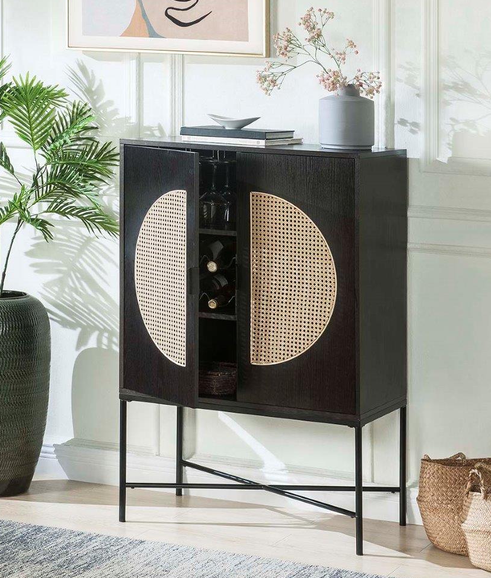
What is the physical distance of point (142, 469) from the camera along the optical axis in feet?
23.1

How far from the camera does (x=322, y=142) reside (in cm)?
587

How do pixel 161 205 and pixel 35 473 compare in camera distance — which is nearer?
pixel 161 205

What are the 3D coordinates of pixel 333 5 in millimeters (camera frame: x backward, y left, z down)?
(-6139, -290, -932)

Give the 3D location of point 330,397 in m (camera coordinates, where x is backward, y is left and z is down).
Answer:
(-5.71, -0.26, 0.33)

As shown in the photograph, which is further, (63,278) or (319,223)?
(63,278)

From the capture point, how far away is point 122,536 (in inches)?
240

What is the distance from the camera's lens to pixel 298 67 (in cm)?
630

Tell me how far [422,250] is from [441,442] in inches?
25.3

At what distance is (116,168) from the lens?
687 centimetres

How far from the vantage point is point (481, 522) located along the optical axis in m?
5.52

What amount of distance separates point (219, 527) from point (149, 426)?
830 millimetres

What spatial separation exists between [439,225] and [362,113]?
513mm

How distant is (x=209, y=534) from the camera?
617 cm

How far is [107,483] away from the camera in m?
7.12

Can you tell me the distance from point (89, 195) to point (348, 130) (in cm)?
129

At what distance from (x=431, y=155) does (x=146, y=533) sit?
5.09 feet

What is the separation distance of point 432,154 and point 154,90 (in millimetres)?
1211

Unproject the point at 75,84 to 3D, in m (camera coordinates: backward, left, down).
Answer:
(-6.94, 0.63, -0.76)

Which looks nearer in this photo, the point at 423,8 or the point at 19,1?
the point at 423,8

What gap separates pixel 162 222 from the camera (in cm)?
595
